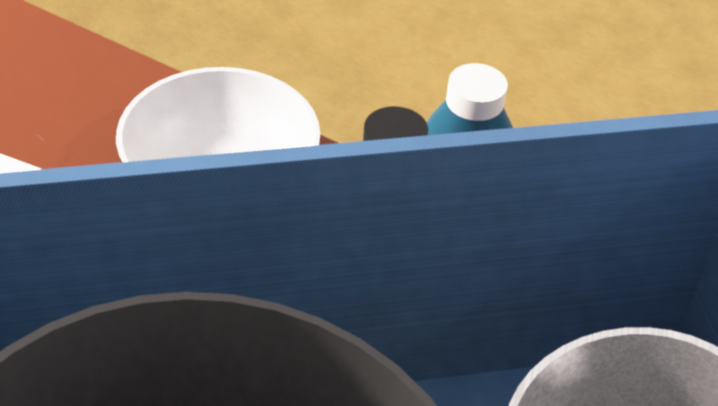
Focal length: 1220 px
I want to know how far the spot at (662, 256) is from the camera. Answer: Looks like 59.3cm.
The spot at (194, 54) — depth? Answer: 182.1cm or so.
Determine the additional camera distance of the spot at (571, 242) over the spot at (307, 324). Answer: The gap is 18.0cm.
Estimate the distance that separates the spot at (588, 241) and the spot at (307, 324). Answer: Straight line: 22.1cm.
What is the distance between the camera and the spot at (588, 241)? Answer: Around 57.4cm.
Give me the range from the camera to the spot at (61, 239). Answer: About 51.0cm.
